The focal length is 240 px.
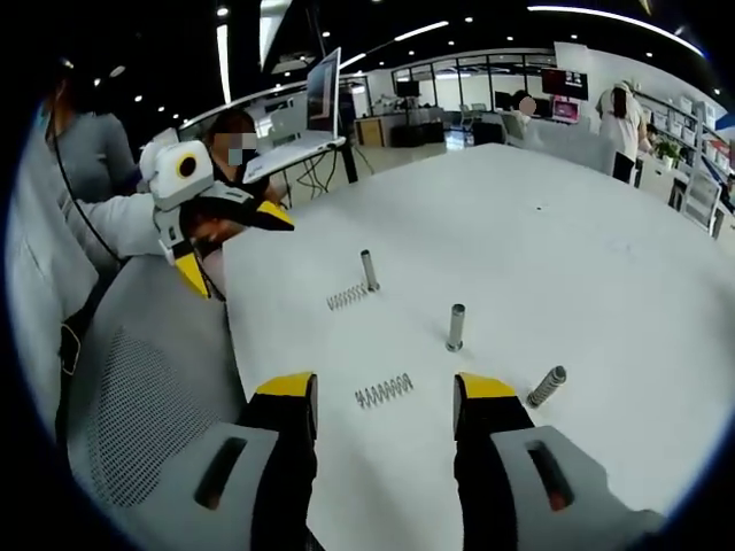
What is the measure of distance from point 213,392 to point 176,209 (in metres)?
0.210

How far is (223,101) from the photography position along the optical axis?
357.3 centimetres

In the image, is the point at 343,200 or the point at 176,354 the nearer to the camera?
the point at 176,354

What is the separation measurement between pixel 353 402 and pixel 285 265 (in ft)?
0.913

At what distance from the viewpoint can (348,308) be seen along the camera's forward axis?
0.298 m

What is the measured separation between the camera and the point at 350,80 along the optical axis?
4455 millimetres

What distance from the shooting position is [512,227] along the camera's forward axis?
1.233 ft

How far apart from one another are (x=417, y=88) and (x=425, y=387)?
18.516 feet

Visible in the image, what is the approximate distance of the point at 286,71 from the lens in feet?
12.544

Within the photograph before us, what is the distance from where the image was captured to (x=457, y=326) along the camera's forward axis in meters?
0.203

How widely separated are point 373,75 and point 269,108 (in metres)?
2.615

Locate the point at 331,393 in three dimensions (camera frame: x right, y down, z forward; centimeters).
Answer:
(-4.3, 11.6, 21.1)

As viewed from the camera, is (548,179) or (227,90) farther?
(227,90)

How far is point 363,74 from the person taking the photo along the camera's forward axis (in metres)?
4.421

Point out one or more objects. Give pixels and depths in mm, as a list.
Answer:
- laptop (311, 115): 649 mm

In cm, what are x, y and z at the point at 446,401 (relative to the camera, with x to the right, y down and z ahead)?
(6.1, 11.3, 18.5)

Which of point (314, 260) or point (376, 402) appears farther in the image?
point (314, 260)

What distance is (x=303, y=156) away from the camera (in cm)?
50.6
